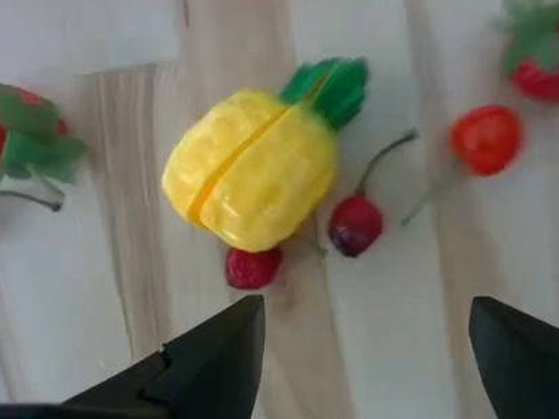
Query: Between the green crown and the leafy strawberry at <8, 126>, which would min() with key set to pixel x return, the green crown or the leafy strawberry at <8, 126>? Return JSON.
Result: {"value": "the leafy strawberry"}
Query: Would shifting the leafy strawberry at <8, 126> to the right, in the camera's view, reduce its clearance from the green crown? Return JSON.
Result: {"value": "yes"}
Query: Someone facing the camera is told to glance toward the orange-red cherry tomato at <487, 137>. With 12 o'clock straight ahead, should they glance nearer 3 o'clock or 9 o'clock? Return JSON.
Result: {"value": "9 o'clock"}
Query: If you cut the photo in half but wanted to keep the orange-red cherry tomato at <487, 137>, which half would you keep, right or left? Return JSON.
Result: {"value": "right"}
